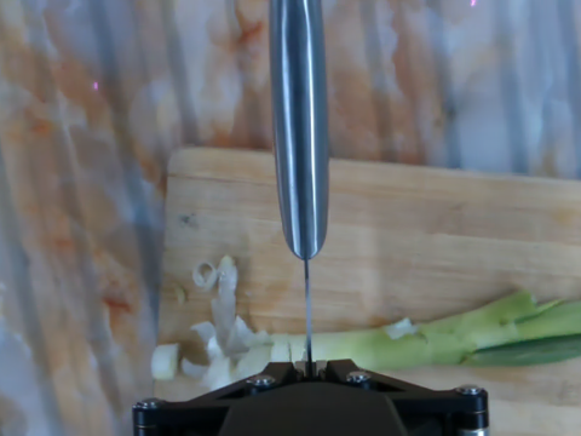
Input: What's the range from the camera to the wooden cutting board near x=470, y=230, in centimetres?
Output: 32.6 centimetres
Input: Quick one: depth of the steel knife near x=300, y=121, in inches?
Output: 6.2 inches
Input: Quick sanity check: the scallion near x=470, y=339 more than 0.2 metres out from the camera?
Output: yep
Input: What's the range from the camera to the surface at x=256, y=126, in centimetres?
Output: 34.0 centimetres
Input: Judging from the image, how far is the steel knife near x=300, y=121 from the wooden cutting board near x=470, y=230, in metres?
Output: 0.203 metres
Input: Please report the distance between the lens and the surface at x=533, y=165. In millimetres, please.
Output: 337 millimetres
